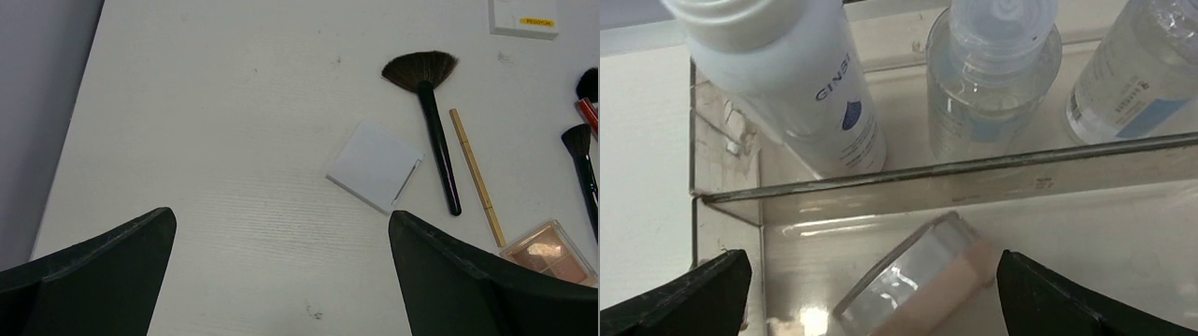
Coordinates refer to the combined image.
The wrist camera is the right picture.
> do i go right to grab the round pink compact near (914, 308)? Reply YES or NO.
YES.
